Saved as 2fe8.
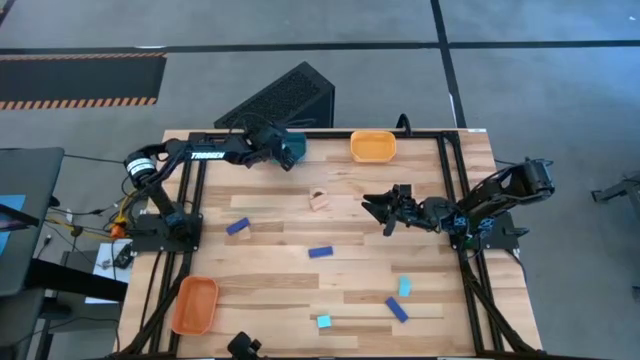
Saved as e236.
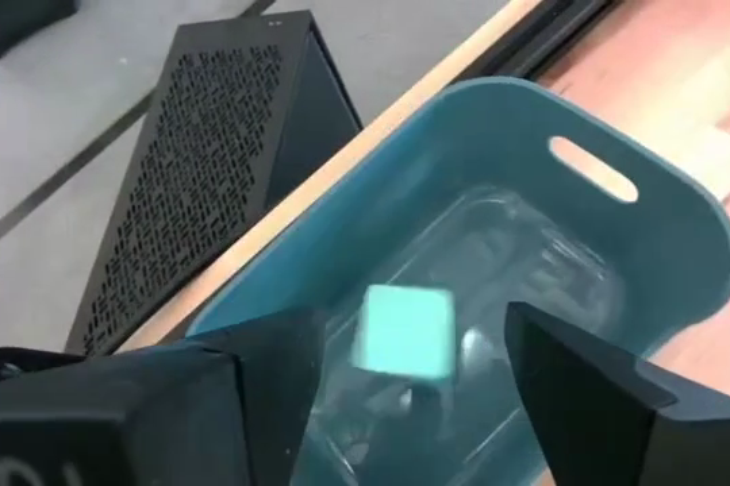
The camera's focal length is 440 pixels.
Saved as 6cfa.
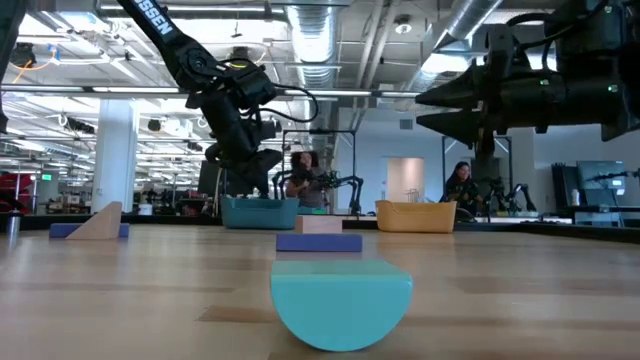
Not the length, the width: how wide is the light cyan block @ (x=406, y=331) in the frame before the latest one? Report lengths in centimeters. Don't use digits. three centimetres
